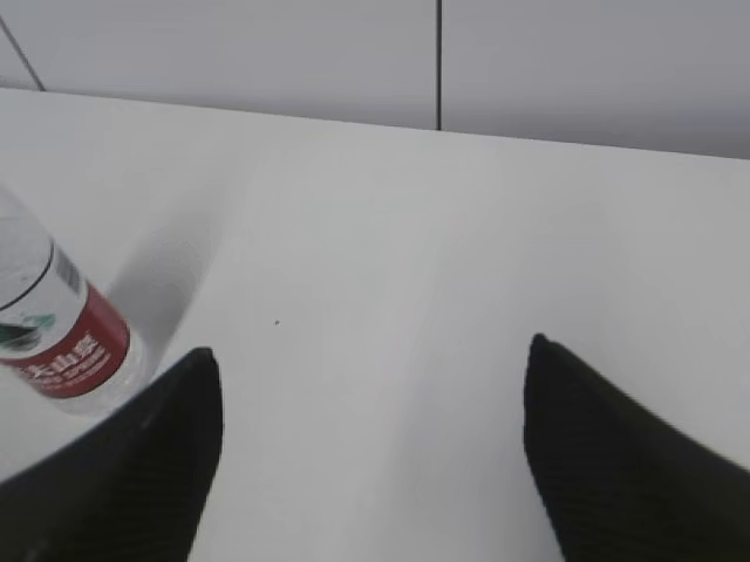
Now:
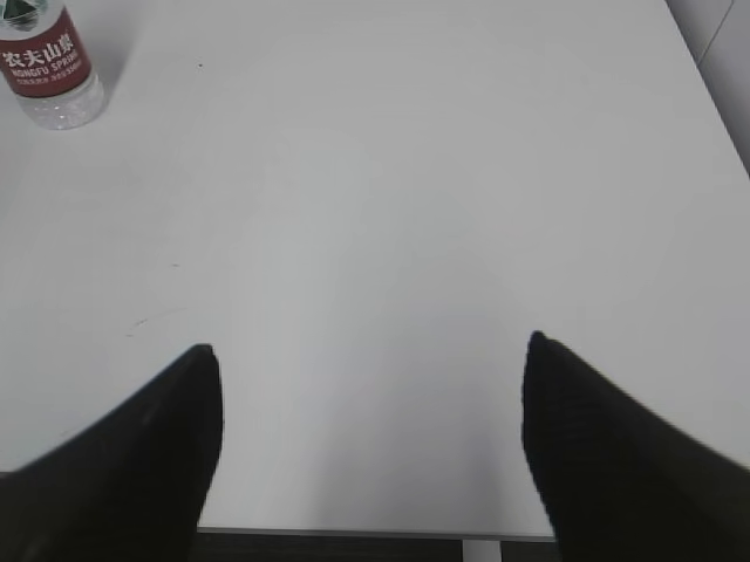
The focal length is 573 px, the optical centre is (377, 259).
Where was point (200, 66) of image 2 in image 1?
[275, 322]
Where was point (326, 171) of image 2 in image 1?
out of view
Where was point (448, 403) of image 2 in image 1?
out of view
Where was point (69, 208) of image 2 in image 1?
out of view
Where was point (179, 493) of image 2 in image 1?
on the gripper
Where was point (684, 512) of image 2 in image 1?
on the gripper
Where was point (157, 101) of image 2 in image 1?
hidden
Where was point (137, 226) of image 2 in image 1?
out of view
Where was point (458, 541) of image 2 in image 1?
out of view
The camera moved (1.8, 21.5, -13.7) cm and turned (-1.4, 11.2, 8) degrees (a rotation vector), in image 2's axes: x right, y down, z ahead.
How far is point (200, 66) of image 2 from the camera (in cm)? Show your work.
In image 1: (275, 322)
Lens distortion: small
Without the rotation = (275, 322) rotated by (1.4, -11.2, -8) degrees = (164, 333)
Parallax in y = 333 - 66 = 267 px
Pixels from centre = 333 - 259 = 74 px
Depth = (focal length * move down - pixels from centre * move ahead) / parallax = (573 * 21.5 - 74 * (-13.7)) / 267 = (12319.5 - (-1013.8)) / 267 = 13333.3 / 267 = 49.9 cm
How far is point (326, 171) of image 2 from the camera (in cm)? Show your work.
In image 1: out of view, so can't triangulate
Depth by eye ~ 43.6 cm
